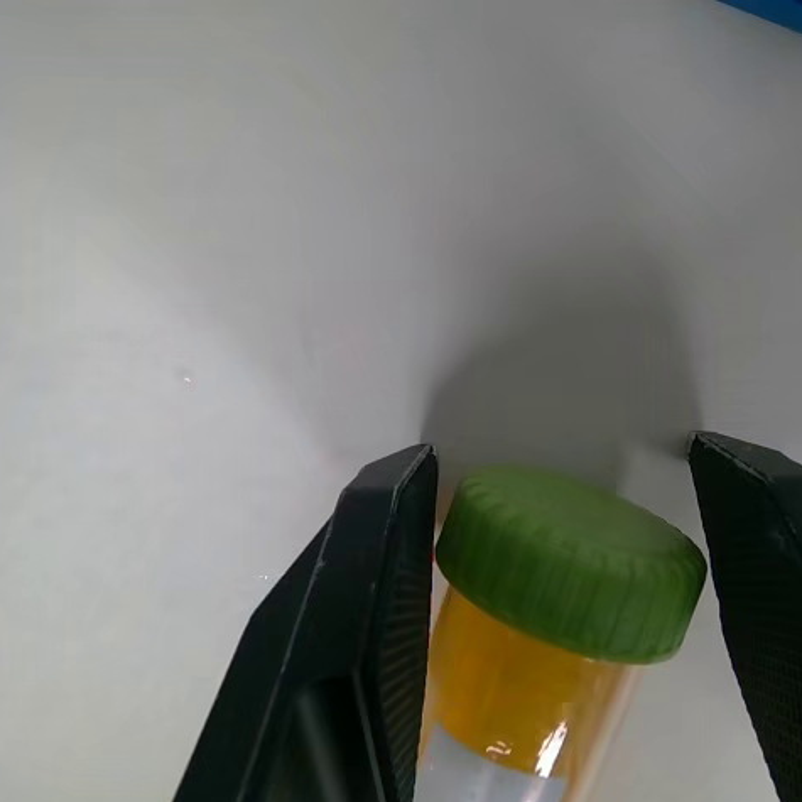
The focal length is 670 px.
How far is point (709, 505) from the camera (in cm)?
9.5
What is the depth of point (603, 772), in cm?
10.2
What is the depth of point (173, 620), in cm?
10.9
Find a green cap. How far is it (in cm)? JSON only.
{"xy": [554, 556], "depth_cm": 8.0}
